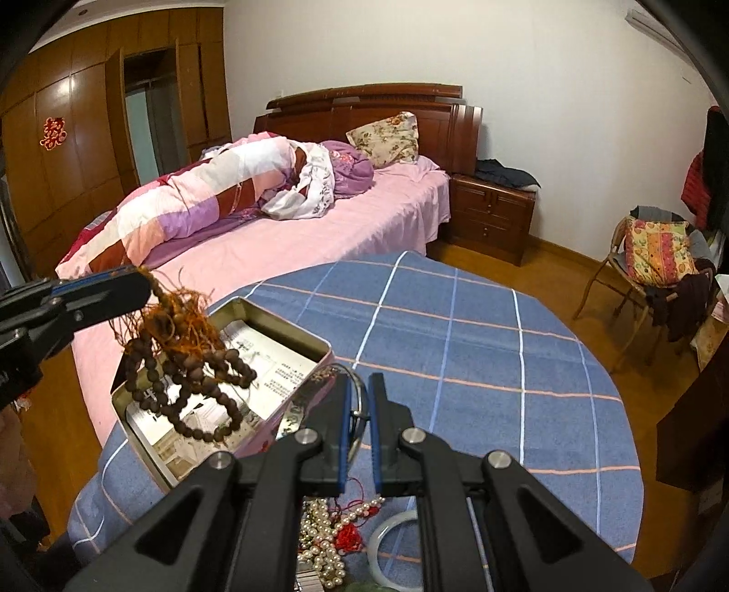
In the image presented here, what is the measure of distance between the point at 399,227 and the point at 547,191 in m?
1.306

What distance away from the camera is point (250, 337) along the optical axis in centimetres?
31.8

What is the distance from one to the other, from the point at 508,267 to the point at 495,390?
1539 mm

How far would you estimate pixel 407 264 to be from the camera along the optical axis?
417 mm

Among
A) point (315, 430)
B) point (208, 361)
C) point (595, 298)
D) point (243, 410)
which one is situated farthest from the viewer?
point (595, 298)

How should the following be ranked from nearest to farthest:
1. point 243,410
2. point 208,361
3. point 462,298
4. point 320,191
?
point 208,361 → point 243,410 → point 462,298 → point 320,191

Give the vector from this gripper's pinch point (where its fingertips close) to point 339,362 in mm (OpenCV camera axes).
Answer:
(-18, 19, 168)

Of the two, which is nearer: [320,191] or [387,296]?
[387,296]

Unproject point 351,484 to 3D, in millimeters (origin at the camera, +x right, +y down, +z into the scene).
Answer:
(-3, 141, 196)

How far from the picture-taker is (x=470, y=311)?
0.338m

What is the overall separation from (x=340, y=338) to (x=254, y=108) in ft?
10.001

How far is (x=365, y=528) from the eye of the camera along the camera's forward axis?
0.542 feet

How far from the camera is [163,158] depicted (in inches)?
92.78

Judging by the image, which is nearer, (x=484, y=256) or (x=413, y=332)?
(x=413, y=332)

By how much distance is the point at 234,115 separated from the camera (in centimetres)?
237.9

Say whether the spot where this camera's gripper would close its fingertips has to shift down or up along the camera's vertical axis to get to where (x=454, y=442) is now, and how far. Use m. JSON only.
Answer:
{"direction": "down", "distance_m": 0.080}

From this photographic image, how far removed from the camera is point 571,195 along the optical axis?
4.489 ft

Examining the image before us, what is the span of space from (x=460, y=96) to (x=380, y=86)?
0.576 metres

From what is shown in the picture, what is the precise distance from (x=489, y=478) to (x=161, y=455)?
276 mm

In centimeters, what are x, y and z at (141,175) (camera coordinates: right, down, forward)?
(-261.8, -165.6, 235.7)

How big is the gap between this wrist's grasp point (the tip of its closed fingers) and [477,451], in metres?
0.158

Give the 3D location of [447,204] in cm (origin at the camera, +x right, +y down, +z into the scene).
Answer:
(54.1, -62.8, 150.7)

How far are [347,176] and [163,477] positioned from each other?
1.238 meters

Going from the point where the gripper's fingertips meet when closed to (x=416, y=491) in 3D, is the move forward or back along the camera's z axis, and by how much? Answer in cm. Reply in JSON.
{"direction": "back", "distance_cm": 6.5}

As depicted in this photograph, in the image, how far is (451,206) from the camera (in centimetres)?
156.8

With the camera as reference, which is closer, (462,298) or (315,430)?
(315,430)

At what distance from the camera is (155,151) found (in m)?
2.353
